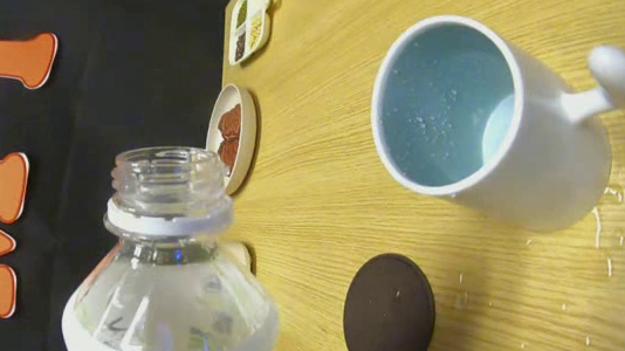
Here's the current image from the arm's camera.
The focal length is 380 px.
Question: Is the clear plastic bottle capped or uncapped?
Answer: Uncapped

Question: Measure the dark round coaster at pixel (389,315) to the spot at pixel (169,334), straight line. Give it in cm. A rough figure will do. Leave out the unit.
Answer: 24

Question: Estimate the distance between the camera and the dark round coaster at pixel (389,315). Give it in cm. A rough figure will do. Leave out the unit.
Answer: 27

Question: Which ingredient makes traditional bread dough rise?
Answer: Yeast

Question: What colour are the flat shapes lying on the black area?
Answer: Orange with pale edges

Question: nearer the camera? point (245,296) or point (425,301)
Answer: point (245,296)

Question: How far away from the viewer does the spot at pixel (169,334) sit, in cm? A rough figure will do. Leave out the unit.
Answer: 7

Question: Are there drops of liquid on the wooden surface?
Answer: Yes, there are some drops on the wood near the mug.

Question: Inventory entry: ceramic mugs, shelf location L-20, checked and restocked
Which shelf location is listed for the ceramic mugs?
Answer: L-20

